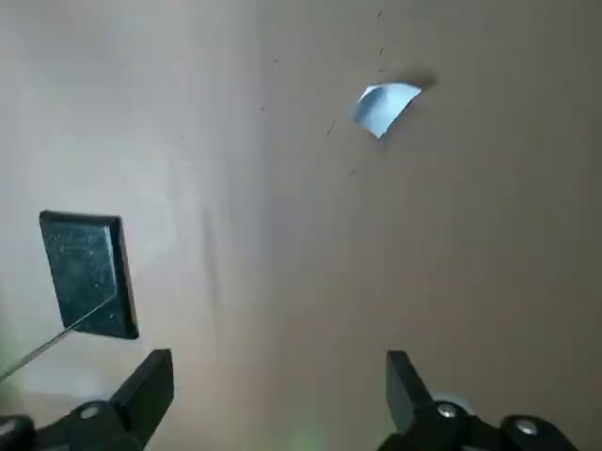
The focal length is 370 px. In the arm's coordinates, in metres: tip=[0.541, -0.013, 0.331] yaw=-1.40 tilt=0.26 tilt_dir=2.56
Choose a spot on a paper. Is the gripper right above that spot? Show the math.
Paper: at (381, 102)
Spot straight below the gripper: (341, 195)
Offset right in the picture ≈ 0.042 m
Offset up in the picture ≈ 0.110 m
Picture right, in the arm's axes = (cos(yaw), sin(yaw)) = (cos(-1.40), sin(-1.40)) = (0.170, -0.985)
Picture up, in the arm's axes = (-sin(yaw), cos(yaw)) = (0.985, 0.170)
Move = offset right × picture right + offset up × picture up = 0.042 × (0.170, -0.985) + 0.110 × (0.985, 0.170) = (0.115, -0.023) m
New position = tip + move = (0.541, -0.013) + (0.115, -0.023) = (0.656, -0.036) m
Length of the move = √(0.115² + (-0.023)²) = 0.117 m
Lined up (within 0.02 m)? 0.117 ≥ 0.02, so no
